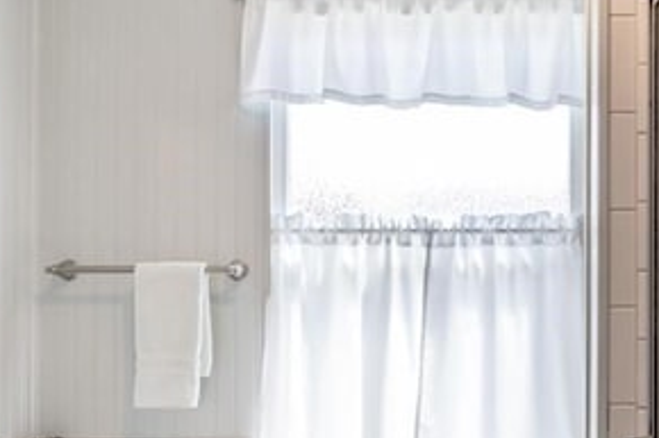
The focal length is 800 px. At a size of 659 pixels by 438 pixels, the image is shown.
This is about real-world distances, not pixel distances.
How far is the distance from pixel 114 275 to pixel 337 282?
0.61m

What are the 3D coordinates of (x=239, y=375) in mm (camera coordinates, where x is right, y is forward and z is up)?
(-236, 2201, -426)

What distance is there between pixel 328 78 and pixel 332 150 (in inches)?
7.4

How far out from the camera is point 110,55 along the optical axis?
231 centimetres

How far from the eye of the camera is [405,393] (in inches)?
81.6

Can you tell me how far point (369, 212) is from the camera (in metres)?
2.14

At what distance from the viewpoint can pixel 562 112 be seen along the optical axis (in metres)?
2.07

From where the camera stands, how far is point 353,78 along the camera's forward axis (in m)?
2.15

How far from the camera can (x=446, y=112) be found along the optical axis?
2127 millimetres

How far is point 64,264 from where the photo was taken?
2246 millimetres

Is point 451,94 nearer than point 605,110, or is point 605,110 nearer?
point 605,110

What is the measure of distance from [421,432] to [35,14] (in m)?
1.52

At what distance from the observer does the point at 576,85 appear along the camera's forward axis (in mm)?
2047

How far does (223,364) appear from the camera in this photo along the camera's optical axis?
7.25 ft

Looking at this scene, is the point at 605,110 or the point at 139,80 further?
the point at 139,80

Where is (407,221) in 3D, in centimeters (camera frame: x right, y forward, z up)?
(21, 211, -1)

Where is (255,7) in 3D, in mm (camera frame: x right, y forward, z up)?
(-183, 2218, 553)

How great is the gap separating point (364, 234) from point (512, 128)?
48 cm

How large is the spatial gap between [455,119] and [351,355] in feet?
2.24

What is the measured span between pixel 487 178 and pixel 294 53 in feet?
1.97

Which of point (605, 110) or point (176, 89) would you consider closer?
point (605, 110)
